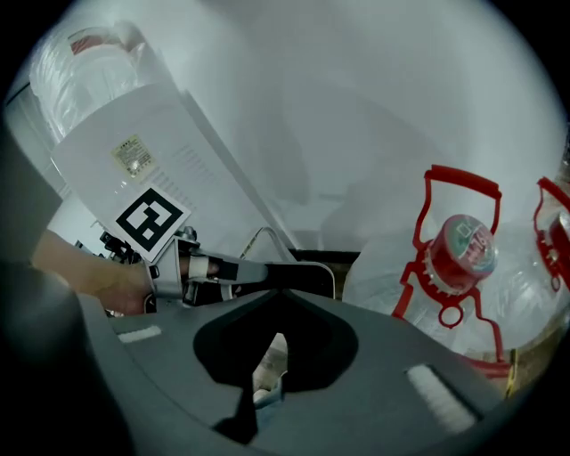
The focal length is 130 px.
Compare the spot at pixel (362, 199) with the spot at pixel (316, 102): which one is closer to the camera?
spot at pixel (316, 102)
At what distance from the camera does the spot at pixel (272, 204) appear in centimetres?
43.2
Can you tell how far the spot at pixel (331, 270) is from the camera in centimetres?
58.9
Compute the depth of the spot at pixel (197, 134) in camera coordinates. (Unit: centimetres)
22.9
What is the range offset of the spot at pixel (259, 110) behind the spot at pixel (363, 121) in centimetres?
3.5
